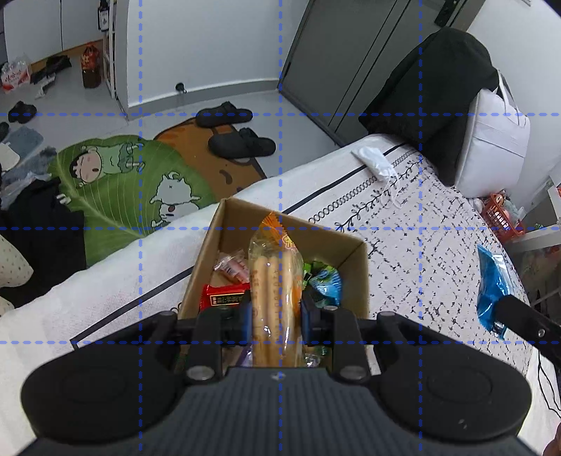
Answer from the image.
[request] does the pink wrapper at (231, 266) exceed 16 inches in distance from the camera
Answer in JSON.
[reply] {"answer": false}
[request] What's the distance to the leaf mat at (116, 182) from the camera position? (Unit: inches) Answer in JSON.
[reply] {"answer_in": 32.3}
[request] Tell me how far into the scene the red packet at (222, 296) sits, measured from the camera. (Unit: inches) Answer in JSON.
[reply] {"answer_in": 9.8}
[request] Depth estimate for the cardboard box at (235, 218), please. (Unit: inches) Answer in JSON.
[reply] {"answer_in": 10.5}
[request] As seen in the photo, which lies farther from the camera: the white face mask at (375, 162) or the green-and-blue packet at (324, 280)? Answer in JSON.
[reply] {"answer": "white face mask"}
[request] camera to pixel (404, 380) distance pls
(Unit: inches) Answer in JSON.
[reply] {"answer_in": 2.1}
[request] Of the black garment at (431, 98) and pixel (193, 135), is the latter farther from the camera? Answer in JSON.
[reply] {"answer": true}
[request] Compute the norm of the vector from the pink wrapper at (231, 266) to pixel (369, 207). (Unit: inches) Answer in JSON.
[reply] {"answer_in": 10.5}
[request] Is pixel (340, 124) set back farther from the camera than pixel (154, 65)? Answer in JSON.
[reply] {"answer": true}
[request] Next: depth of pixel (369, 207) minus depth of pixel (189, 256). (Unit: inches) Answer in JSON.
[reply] {"answer_in": 5.1}
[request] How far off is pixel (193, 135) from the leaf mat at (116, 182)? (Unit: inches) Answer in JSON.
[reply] {"answer_in": 16.0}
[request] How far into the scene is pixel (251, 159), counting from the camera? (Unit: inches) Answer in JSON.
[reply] {"answer_in": 42.1}
